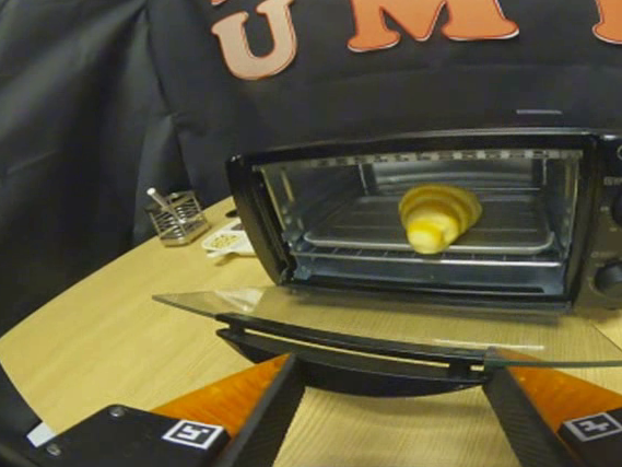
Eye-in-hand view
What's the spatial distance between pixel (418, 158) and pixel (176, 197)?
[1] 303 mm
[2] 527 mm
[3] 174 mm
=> 2
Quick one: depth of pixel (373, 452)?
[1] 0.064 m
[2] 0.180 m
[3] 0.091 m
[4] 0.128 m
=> 2
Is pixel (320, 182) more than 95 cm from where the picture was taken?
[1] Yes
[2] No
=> 2
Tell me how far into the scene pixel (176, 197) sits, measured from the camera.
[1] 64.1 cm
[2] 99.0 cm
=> 1
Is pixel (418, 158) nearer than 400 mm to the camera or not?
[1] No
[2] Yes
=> 2
